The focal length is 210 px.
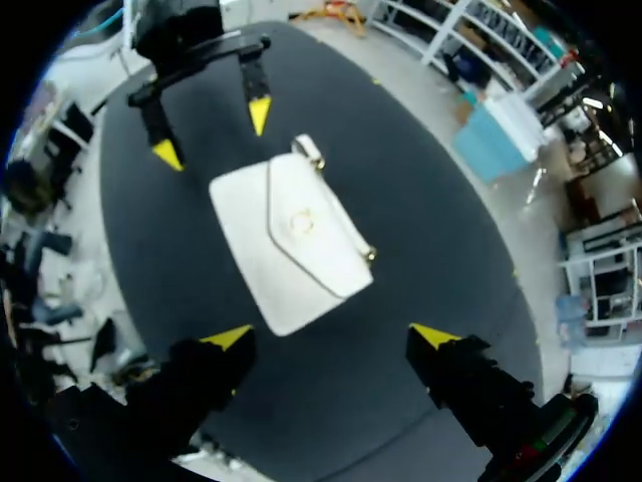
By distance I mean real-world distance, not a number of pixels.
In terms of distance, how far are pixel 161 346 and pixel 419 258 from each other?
43.6 centimetres

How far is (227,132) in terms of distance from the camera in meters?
0.304

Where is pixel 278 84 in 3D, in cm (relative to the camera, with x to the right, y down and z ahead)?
(-11.3, -35.1, 34.5)

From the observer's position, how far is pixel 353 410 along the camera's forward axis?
0.845 ft

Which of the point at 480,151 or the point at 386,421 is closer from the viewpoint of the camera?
the point at 386,421

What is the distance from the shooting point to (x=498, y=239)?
37.0cm

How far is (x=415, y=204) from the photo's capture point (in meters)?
0.340

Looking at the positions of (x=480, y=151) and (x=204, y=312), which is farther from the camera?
(x=480, y=151)

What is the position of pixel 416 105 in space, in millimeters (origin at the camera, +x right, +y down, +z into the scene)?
(750, -1259, 1450)

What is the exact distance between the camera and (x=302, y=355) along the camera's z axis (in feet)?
0.866

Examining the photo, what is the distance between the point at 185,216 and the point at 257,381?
26.4cm

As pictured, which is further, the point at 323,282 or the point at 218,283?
the point at 218,283

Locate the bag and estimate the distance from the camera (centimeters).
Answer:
(296,241), 23.1 centimeters

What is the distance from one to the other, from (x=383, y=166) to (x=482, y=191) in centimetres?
169.5

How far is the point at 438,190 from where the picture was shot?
357mm

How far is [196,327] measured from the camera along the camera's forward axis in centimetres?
24.3

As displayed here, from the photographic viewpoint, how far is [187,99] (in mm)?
302

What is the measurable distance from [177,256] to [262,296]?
16.4 centimetres
